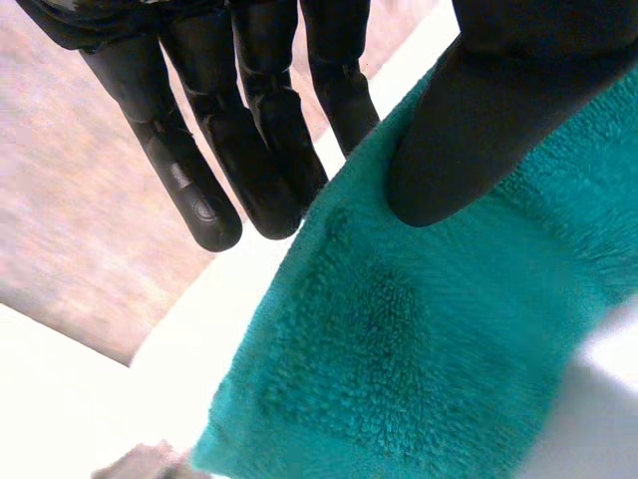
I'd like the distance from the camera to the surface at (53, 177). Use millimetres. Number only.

574

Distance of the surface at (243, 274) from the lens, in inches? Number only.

21.6

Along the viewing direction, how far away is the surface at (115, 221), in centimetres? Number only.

62.0

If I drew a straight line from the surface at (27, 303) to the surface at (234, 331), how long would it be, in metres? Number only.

0.393

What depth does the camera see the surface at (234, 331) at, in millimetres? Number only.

456

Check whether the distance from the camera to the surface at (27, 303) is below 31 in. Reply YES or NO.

YES

